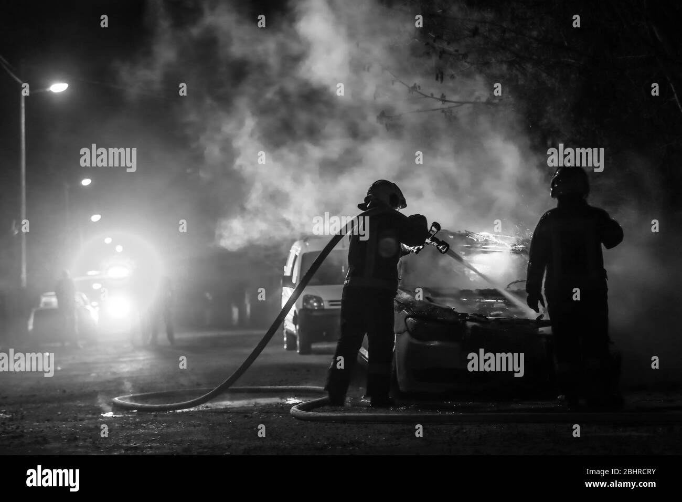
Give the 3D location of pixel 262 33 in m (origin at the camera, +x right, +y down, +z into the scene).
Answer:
(-1.41, -3.89, 16.44)

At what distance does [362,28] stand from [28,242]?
34.6 metres

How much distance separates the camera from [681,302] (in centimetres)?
1180

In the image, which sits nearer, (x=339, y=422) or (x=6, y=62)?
(x=339, y=422)

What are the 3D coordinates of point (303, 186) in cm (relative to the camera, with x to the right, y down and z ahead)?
(-72, -123, 1756)

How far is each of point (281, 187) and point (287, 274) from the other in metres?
1.97

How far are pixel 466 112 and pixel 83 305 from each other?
566 inches

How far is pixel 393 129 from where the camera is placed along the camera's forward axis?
15.9 meters

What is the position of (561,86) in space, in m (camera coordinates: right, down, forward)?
(3.51, -2.62, 14.57)

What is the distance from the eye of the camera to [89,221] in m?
60.8

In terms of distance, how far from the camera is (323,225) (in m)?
18.0

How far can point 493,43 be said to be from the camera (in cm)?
1478

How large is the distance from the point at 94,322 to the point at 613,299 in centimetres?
1734

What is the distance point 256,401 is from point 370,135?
324 inches

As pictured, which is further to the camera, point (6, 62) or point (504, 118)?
point (6, 62)

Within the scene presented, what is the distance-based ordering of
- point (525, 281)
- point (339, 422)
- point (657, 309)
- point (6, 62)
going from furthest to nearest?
point (6, 62), point (657, 309), point (525, 281), point (339, 422)

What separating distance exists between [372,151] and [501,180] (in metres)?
2.57

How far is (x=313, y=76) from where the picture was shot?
1625 cm

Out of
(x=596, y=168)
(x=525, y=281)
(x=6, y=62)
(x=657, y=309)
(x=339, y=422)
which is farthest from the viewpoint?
(x=6, y=62)

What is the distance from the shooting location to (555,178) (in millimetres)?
7715

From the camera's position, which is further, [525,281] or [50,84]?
[50,84]

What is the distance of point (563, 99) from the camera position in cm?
1462

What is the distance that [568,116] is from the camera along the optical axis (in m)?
14.5
